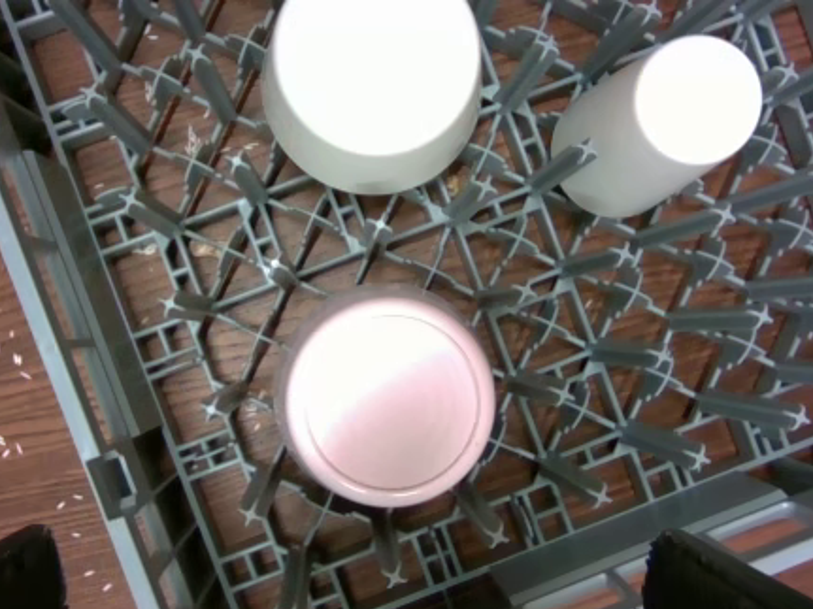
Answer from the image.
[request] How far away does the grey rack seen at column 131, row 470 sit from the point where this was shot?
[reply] 0.302 m.
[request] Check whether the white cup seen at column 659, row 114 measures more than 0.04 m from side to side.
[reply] Yes.
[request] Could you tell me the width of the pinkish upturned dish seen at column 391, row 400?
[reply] 0.102 m.
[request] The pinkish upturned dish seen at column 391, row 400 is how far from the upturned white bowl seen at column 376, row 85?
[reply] 0.145 m.
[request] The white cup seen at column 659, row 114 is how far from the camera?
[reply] 0.261 m.
